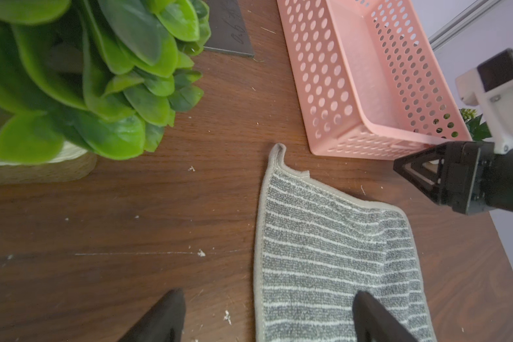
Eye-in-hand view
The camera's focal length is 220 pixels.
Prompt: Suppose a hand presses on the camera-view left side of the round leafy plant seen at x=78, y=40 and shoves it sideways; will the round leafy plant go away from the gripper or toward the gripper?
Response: toward the gripper

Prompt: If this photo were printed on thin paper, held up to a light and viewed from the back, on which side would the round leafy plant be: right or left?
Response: right

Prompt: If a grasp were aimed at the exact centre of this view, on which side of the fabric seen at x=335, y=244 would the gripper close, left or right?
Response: left

